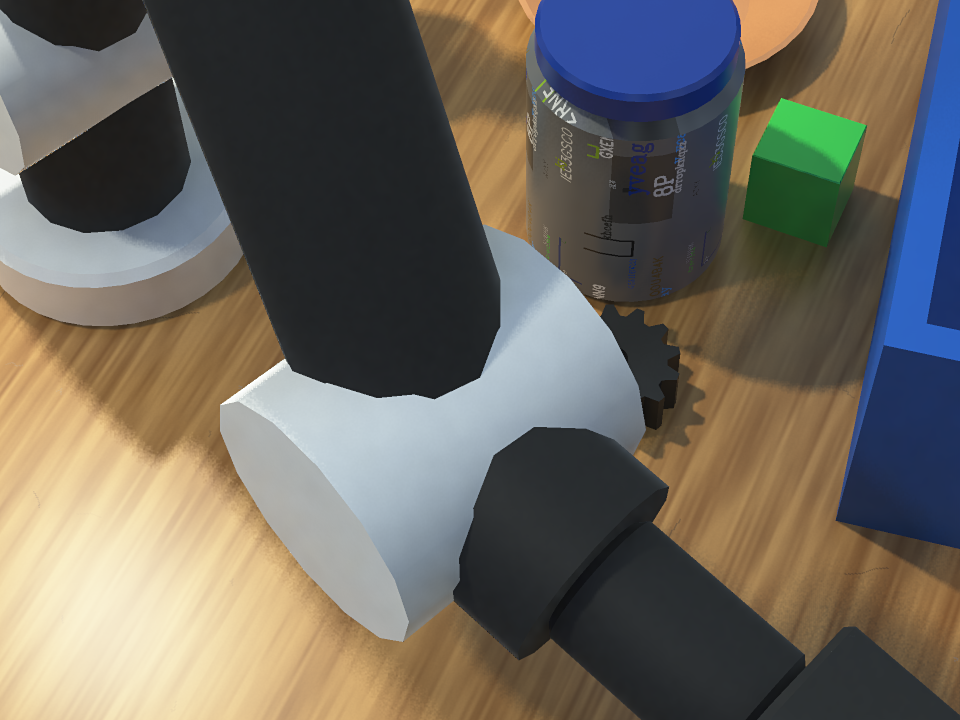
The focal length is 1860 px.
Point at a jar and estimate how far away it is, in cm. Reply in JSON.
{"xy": [631, 140], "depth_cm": 70.3}
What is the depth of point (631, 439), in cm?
59.8
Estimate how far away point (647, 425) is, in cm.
75.8
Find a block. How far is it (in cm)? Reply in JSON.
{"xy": [803, 172], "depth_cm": 77.8}
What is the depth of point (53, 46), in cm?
67.2
